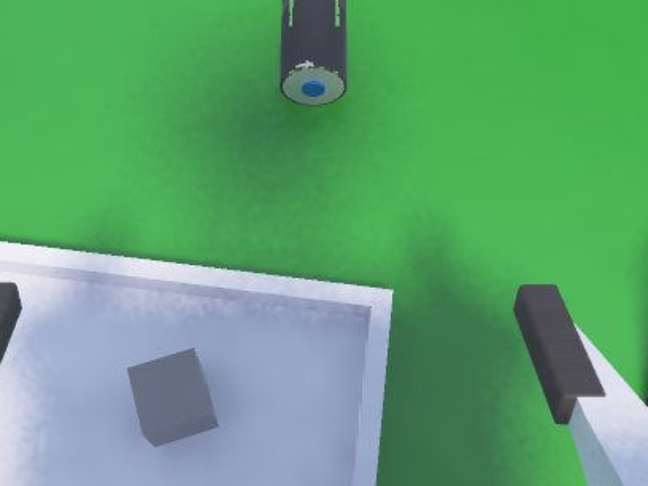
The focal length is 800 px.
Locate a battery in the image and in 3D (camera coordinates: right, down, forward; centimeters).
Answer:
(313, 35), at (-0.4, -7.8, 29.8)

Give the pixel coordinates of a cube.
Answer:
(172,397)

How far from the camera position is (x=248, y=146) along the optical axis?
0.308m

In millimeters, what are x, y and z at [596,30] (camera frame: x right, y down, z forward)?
(112, -87, 334)

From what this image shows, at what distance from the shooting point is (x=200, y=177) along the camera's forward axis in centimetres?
30.2

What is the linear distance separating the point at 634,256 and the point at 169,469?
17.9 cm

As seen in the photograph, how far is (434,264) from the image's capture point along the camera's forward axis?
290mm

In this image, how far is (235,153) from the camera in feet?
1.006

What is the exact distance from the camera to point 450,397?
0.271 metres

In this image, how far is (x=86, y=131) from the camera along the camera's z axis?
12.17 inches

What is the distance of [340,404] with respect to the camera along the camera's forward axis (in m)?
0.266

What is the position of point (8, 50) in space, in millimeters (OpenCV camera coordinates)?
(-131, -80, 324)

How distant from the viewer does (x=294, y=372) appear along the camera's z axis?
10.63 inches
